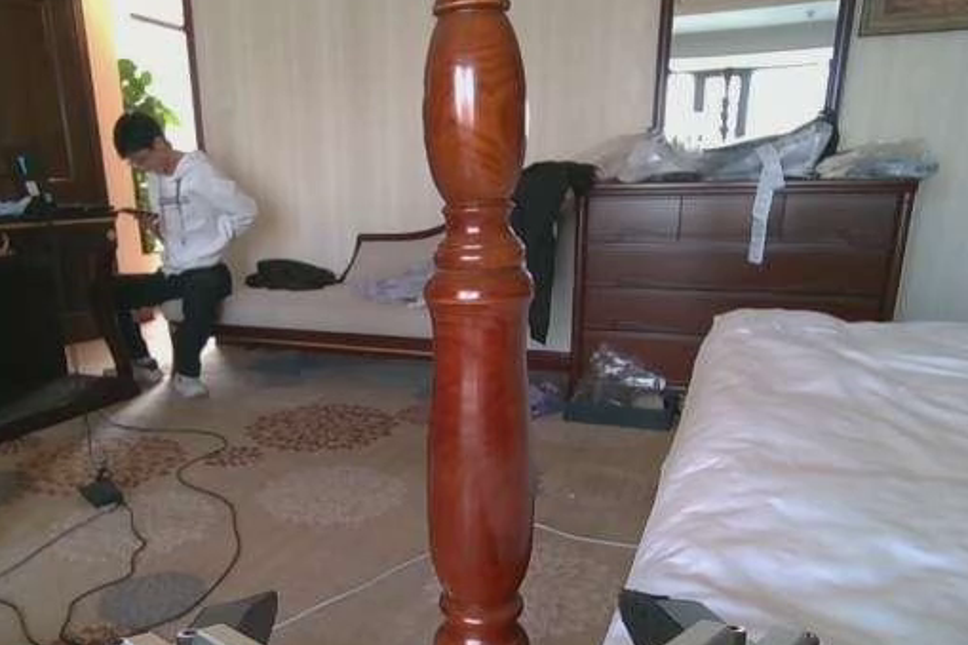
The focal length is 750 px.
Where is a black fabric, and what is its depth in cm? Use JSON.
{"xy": [274, 273], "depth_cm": 390.4}
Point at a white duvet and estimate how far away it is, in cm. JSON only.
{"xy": [835, 501], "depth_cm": 66.2}
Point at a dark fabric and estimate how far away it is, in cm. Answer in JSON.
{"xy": [202, 290], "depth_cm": 344.4}
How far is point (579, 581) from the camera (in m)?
1.798
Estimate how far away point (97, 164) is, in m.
4.453
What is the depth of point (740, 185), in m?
2.759
